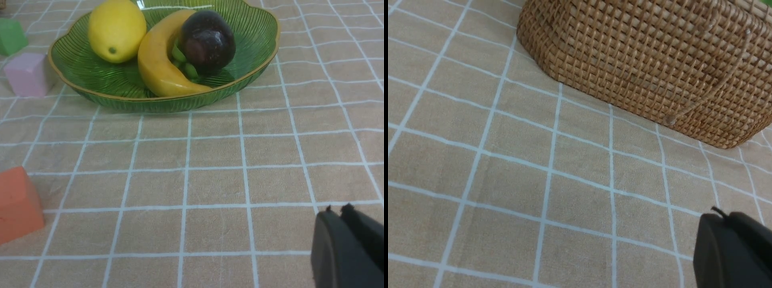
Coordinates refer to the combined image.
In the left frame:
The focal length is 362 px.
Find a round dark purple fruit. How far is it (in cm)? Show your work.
Pixel: (209, 40)
Endpoints: (188, 18), (225, 65)
Apparent size = sqrt((225 - 188)^2 + (65 - 18)^2) = 60 px
True size ≈ 6.0 cm
Depth = focal length * true size / apparent size = 362 * 6.0 / 60 = 36.2 cm
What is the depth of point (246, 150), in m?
0.31
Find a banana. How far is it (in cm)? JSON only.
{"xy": [156, 64], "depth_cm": 35.5}
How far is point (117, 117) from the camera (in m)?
0.36
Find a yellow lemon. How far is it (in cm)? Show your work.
Pixel: (117, 29)
Endpoints: (87, 32), (146, 32)
Apparent size = 146 - 87 = 59 px
True size ≈ 6.3 cm
Depth = focal length * true size / apparent size = 362 * 6.3 / 59 = 38.7 cm
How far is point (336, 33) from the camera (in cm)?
44.0
